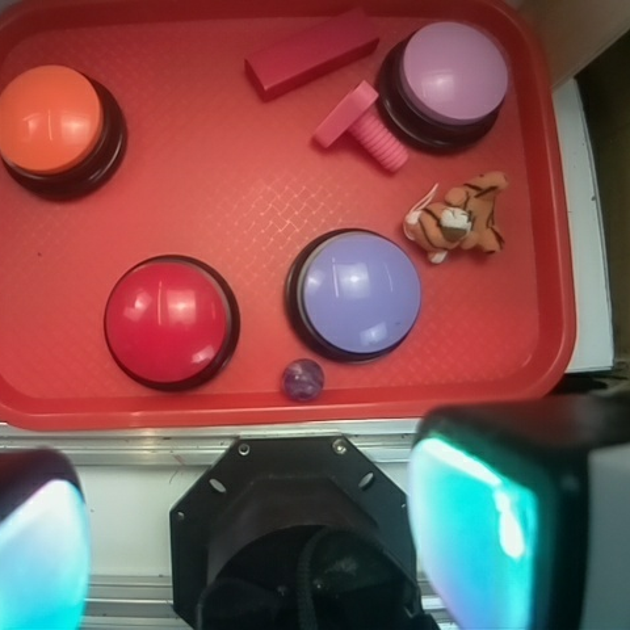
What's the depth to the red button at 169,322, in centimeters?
Approx. 25.3 centimeters.
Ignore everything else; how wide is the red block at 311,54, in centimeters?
Approx. 3.3 centimeters.
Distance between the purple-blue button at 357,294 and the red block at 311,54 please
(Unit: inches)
Approx. 6.7 inches.
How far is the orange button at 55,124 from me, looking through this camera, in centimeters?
Approx. 26.5 centimeters.
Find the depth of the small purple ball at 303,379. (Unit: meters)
Approx. 0.274 meters.
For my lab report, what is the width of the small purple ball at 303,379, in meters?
Approx. 0.026 meters.
